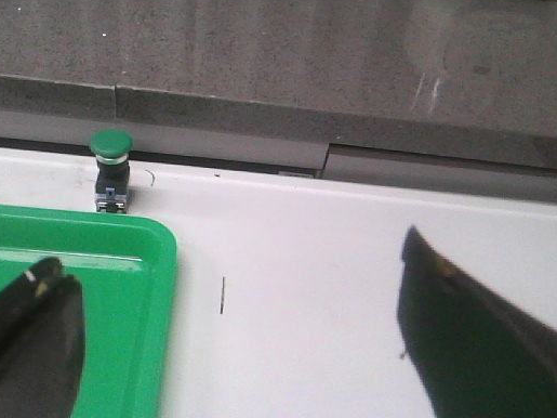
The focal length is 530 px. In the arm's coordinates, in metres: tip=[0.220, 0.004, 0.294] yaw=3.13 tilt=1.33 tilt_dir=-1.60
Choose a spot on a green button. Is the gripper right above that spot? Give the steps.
Green button: at (110, 144)
Where the gripper would land: below the image
Offset right in the image ≈ -0.098 m
Offset up in the image ≈ 0.318 m
Image right, in the arm's axes = (cos(yaw), sin(yaw)) = (cos(3.13), sin(3.13)) = (-1.000, 0.012)
Image up, in the arm's axes = (-sin(yaw), cos(yaw)) = (-0.012, -1.000)
Move = offset right × image right + offset up × image up = -0.098 × (-1.000, 0.012) + 0.318 × (-0.012, -1.000) = (0.094, -0.319) m
Goal = tip + move = (0.220, 0.004) + (0.094, -0.319) = (0.314, -0.315) m
Distance to move = √(0.094² + (-0.319)²) = 0.333 m
Lined up (within 0.02 m)? 0.333 ≥ 0.02, so no
